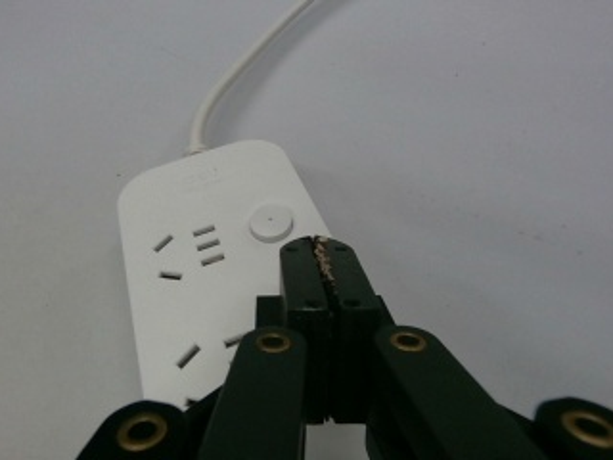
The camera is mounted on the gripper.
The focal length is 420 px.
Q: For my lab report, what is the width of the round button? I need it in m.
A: About 0.014 m.
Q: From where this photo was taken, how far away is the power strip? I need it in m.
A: About 0.132 m.
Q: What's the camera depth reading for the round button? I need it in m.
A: About 0.138 m.
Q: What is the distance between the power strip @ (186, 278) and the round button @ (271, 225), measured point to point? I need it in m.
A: About 0.032 m.
